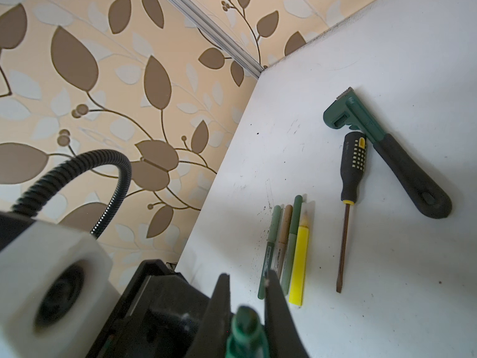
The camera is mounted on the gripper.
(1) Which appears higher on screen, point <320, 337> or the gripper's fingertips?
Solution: the gripper's fingertips
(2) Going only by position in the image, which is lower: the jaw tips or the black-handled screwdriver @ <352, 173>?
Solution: the jaw tips
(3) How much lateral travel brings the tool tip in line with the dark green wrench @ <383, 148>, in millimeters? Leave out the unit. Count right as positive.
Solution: 169
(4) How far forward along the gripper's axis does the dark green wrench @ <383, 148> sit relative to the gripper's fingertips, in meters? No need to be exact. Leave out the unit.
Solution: 0.17
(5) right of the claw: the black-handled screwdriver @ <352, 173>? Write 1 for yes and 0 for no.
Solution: 1
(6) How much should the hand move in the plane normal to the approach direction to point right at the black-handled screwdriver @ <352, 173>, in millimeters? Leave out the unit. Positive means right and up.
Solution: (137, -43)
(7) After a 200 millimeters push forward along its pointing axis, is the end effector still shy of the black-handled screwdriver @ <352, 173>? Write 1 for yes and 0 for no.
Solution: 0
